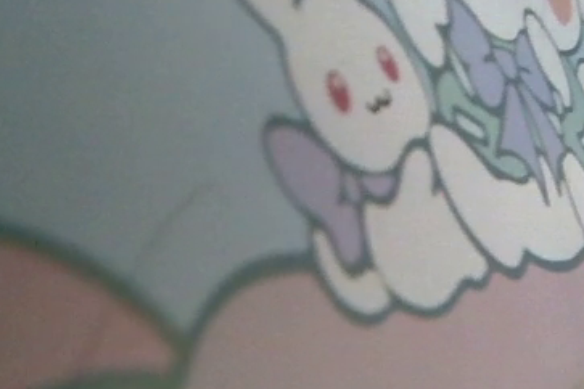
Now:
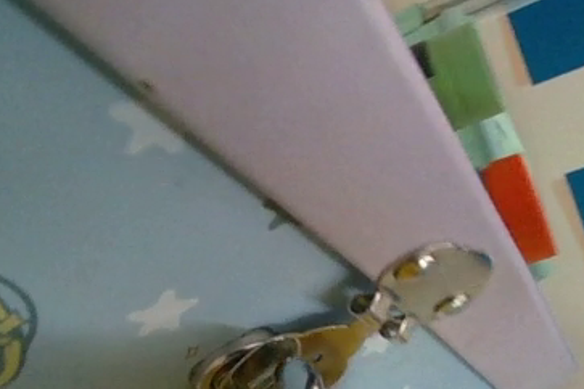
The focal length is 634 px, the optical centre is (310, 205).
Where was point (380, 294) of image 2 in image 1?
out of view
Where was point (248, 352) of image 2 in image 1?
out of view
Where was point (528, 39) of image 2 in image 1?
out of view
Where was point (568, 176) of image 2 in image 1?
out of view
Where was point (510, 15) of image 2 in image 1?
out of view
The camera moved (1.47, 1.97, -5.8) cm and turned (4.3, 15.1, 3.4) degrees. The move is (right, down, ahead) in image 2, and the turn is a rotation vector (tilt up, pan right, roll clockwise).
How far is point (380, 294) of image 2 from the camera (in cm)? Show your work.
Match in image 1: out of view, so can't triangulate
Depth ≈ 9.7 cm
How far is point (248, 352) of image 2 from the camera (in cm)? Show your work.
Match in image 1: out of view, so can't triangulate
Depth ≈ 8.9 cm
